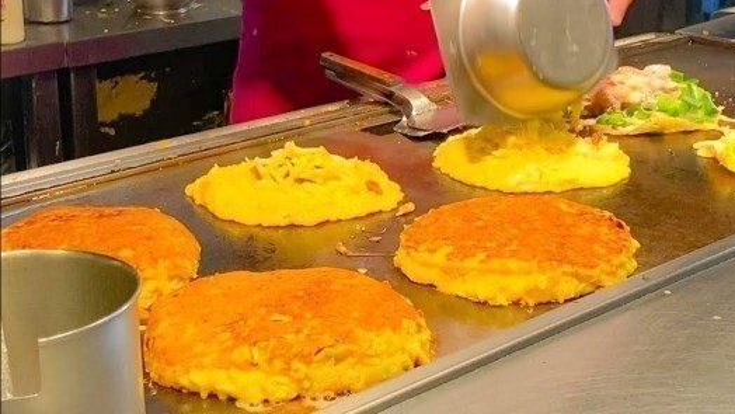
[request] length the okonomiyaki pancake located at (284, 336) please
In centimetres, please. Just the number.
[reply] 21
